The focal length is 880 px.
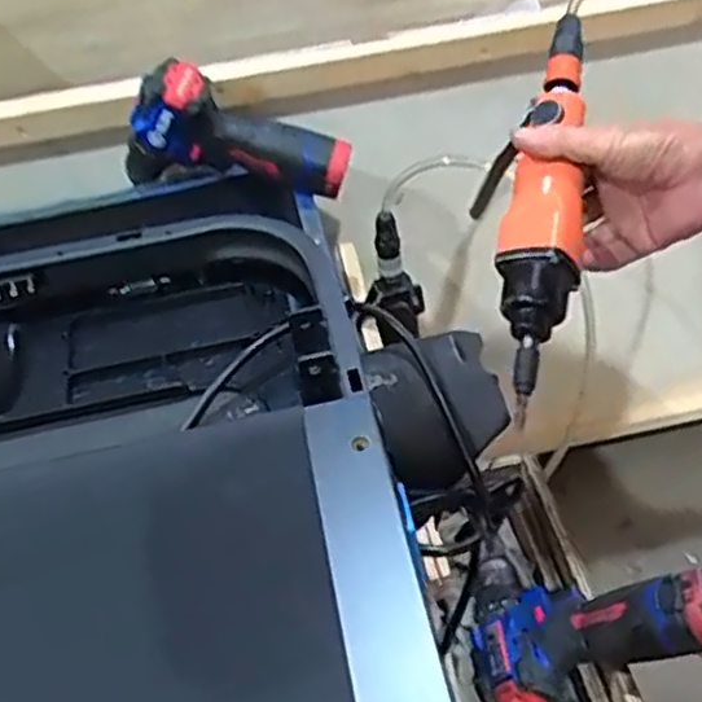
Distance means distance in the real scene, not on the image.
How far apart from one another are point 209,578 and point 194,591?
11mm

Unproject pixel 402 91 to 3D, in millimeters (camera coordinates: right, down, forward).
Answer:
(53, -268, 904)

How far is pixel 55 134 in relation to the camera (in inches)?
33.47

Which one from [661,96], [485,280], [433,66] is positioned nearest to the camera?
[433,66]

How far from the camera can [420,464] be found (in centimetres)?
53.0

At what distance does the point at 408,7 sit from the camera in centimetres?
140.6

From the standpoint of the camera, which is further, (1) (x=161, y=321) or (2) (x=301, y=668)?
(1) (x=161, y=321)

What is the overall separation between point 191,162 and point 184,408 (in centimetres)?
39.3

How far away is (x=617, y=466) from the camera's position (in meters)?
1.482

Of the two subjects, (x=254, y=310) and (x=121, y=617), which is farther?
(x=254, y=310)

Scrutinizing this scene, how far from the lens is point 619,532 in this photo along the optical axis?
1.397 m

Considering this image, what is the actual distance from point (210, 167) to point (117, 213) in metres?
0.102

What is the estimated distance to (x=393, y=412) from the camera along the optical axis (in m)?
0.521

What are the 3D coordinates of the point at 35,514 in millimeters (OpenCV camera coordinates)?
(-160, 83, 452)

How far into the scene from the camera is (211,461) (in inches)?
18.58

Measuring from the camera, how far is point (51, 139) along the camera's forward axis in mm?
856

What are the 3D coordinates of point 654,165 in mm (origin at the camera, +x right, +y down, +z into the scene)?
(190, -116, 543)

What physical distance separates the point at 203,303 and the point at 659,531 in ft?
3.483

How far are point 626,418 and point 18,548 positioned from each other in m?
1.125

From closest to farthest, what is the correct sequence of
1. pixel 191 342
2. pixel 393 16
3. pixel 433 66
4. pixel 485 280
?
pixel 191 342
pixel 433 66
pixel 485 280
pixel 393 16

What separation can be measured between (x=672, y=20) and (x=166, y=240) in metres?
0.599

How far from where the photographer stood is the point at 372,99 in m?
0.899

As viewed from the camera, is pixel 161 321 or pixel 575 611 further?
pixel 575 611
